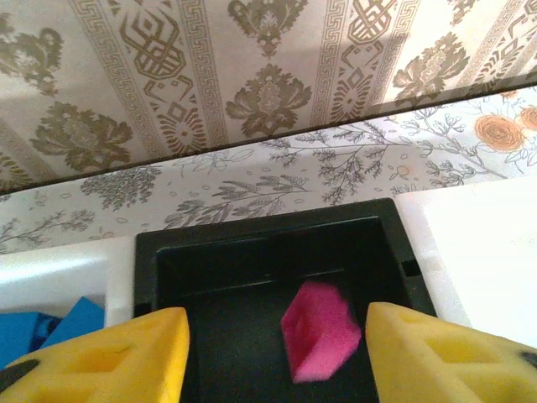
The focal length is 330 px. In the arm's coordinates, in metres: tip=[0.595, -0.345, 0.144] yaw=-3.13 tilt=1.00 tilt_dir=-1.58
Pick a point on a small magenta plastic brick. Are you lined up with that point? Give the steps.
Small magenta plastic brick: pixel (319, 329)
Where the gripper would land if lowered vertically: (271, 362)
Error right in the image ≈ 0.023 m
Error up in the image ≈ 0.011 m
Image right, in the arm's axes = (cos(yaw), sin(yaw)) = (cos(-3.13), sin(-3.13)) = (-1.000, -0.012)
Image up, in the arm's axes = (-sin(yaw), cos(yaw)) = (0.012, -1.000)
Move = error right × image right + error up × image up = 0.023 × (-1.000, -0.012) + 0.011 × (0.012, -1.000) = (-0.023, -0.011) m
Goal = tip + move = (0.595, -0.345) + (-0.023, -0.011) = (0.572, -0.356) m
Distance to move = √((-0.023)² + (-0.011)²) = 0.025 m
Lined up (within 0.02 m)? 0.025 ≥ 0.02, so no
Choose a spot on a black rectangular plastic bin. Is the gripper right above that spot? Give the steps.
Black rectangular plastic bin: pixel (260, 225)
Where the gripper would land if lowered vertically: (271, 362)
Error right in the image ≈ -0.005 m
Error up in the image ≈ 0.048 m
Image right, in the arm's axes = (cos(yaw), sin(yaw)) = (cos(-3.13), sin(-3.13)) = (-1.000, -0.012)
Image up, in the arm's axes = (-sin(yaw), cos(yaw)) = (0.012, -1.000)
Move = error right × image right + error up × image up = -0.005 × (-1.000, -0.012) + 0.048 × (0.012, -1.000) = (0.006, -0.048) m
Goal = tip + move = (0.595, -0.345) + (0.006, -0.048) = (0.601, -0.393) m
Distance to move = √(0.006² + (-0.048)²) = 0.048 m
Lined up (within 0.02 m)? 0.048 ≥ 0.02, so no
